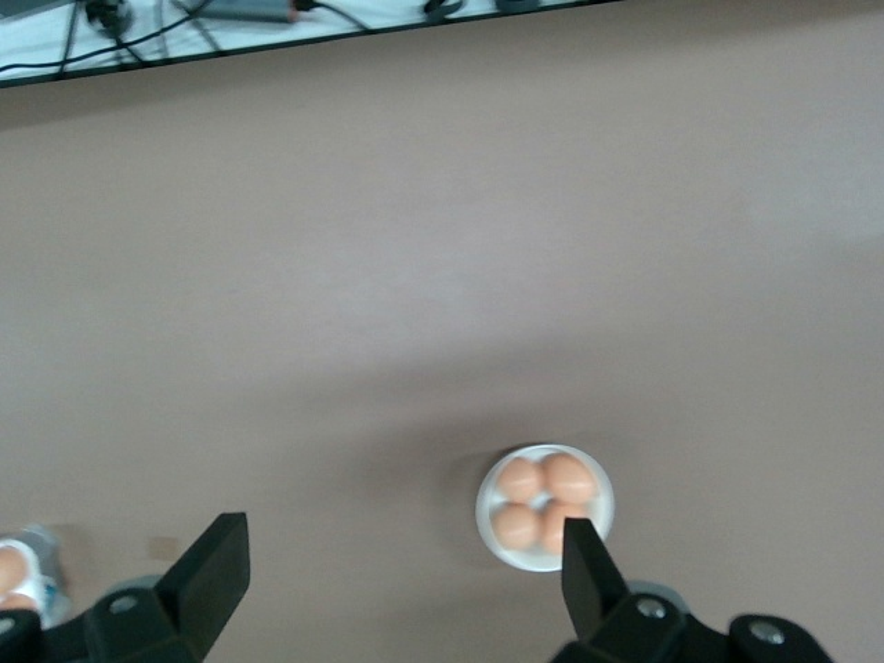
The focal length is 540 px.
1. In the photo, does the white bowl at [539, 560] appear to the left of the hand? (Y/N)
N
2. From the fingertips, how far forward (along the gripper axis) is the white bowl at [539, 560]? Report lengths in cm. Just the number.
31.3
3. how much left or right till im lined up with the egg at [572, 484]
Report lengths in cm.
12.9 to the right
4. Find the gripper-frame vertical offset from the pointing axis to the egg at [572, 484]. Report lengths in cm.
11.4 down
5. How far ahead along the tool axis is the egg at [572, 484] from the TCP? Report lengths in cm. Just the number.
30.9
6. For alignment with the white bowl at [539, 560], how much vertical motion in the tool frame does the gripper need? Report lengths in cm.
18.9 down
